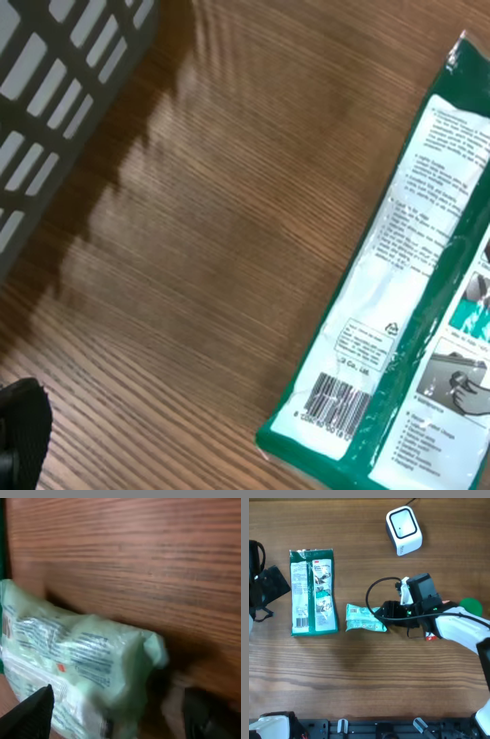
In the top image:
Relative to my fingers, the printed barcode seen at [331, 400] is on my right.
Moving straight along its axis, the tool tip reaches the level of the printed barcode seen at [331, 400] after 5 inches.
